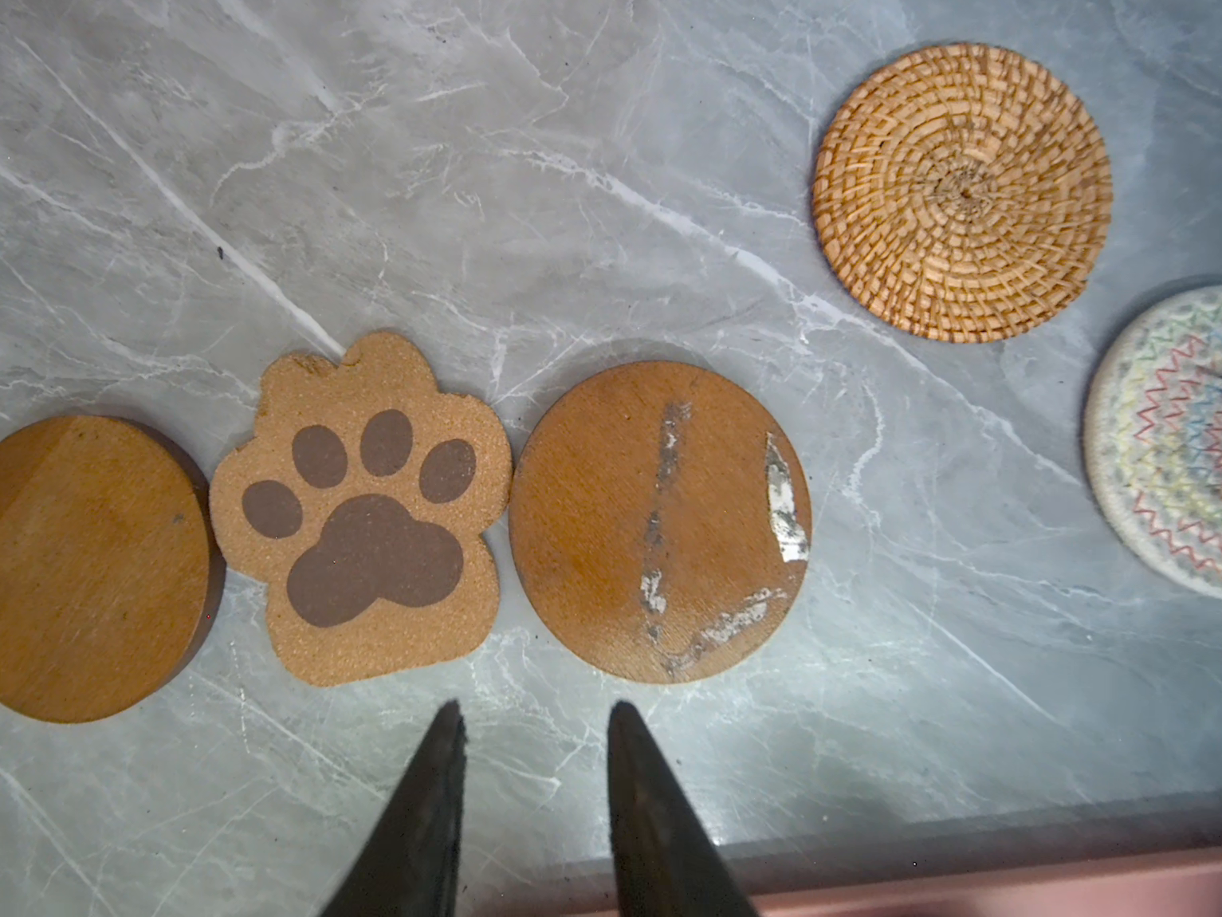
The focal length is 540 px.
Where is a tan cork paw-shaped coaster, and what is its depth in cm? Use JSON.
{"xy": [362, 507], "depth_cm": 20.5}
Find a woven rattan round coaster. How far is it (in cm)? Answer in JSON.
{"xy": [964, 192], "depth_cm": 20.4}
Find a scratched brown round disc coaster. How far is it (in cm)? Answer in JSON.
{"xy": [657, 523], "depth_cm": 19.5}
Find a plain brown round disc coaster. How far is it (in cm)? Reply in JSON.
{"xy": [72, 568], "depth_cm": 20.6}
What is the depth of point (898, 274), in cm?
20.0
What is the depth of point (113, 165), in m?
0.224
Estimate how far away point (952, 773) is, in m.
0.197
